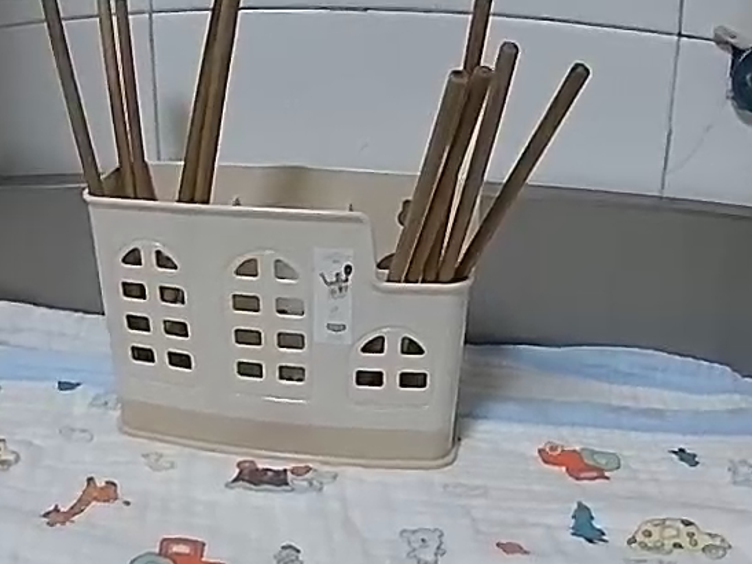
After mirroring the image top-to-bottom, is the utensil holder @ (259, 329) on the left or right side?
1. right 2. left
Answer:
2
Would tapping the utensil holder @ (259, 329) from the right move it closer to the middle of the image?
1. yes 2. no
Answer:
2
